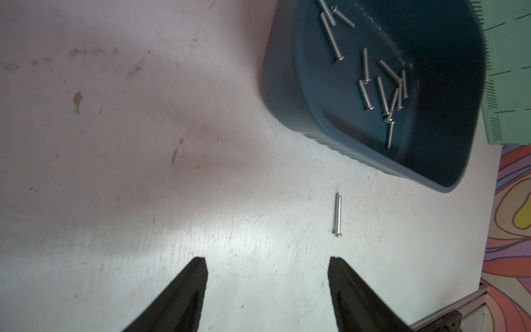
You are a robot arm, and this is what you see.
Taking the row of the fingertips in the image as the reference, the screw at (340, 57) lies above it.
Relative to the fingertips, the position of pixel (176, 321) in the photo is lower.
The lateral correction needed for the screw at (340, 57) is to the right.
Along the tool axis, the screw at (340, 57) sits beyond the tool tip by 5.6in.
